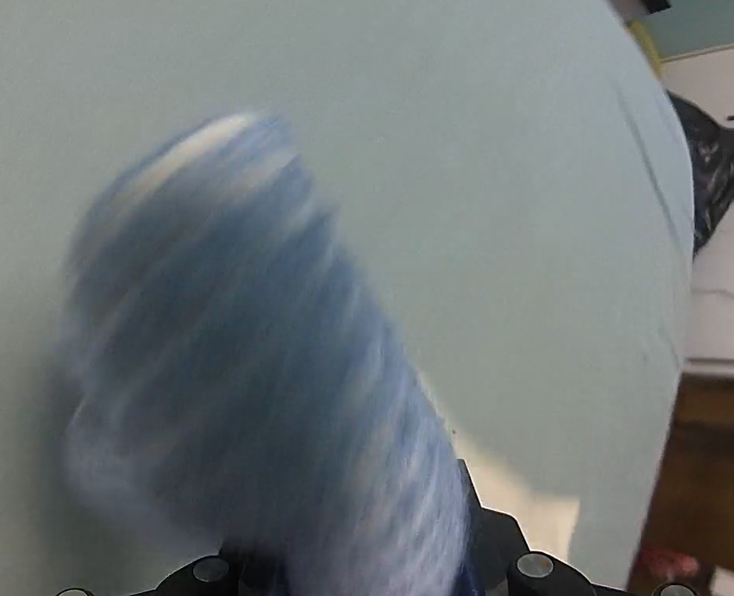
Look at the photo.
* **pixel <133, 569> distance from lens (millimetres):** 208
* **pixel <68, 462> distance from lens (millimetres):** 196
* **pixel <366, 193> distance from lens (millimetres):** 313
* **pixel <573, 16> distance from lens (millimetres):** 515
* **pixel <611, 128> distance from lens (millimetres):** 552
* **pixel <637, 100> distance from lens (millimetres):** 619
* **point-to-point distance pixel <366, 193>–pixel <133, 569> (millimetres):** 268
